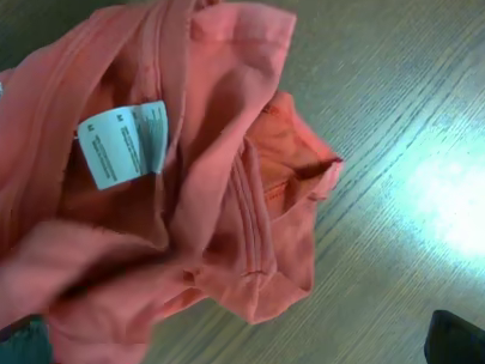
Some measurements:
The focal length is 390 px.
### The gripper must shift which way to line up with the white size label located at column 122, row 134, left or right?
Left for the white size label located at column 122, row 134.

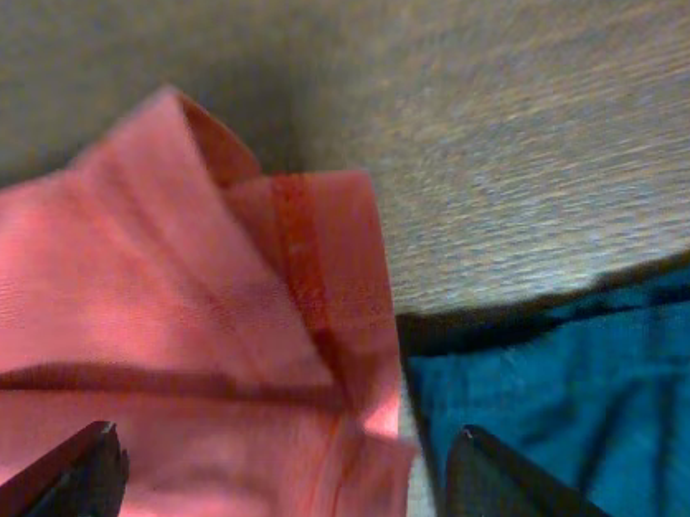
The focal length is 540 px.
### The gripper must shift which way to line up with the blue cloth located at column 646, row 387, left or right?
Right for the blue cloth located at column 646, row 387.

